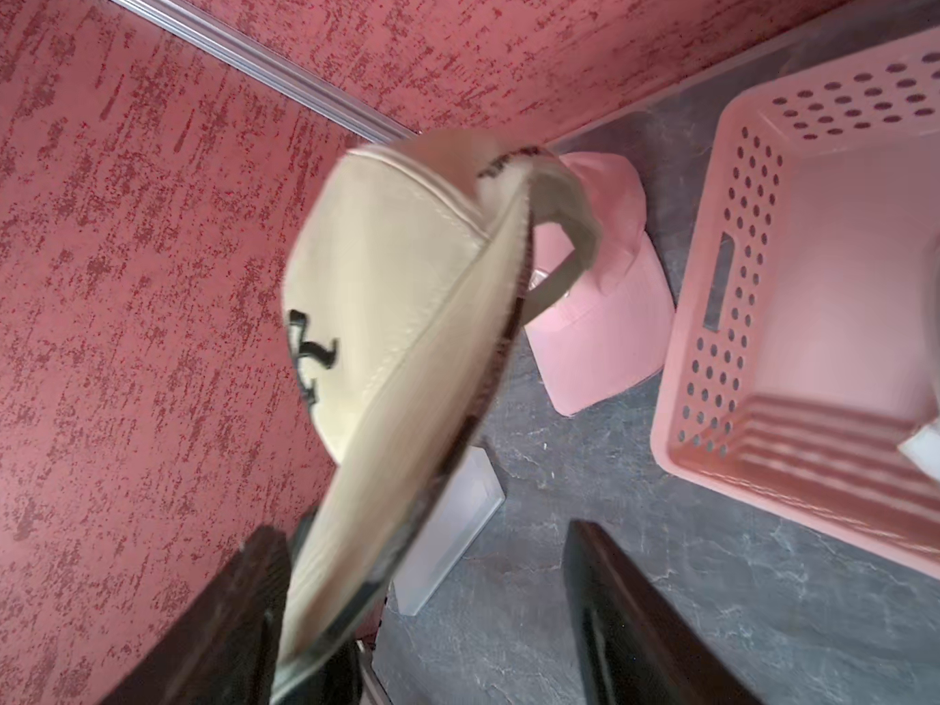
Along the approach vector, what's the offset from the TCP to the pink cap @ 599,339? 303 mm forward.
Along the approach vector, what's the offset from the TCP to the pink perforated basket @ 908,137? 252 mm forward.
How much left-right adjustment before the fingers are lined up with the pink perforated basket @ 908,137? For the pink perforated basket @ 908,137: 319 mm to the right.
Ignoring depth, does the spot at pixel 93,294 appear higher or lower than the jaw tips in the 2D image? In the 2D image, the spot at pixel 93,294 appears higher than the jaw tips.
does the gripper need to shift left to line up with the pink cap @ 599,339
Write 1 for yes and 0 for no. 0
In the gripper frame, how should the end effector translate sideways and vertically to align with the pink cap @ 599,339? The alignment correction needed for the pink cap @ 599,339 in the tool frame is 164 mm to the right and 143 mm down.
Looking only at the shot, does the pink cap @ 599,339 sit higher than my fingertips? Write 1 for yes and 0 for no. 1.
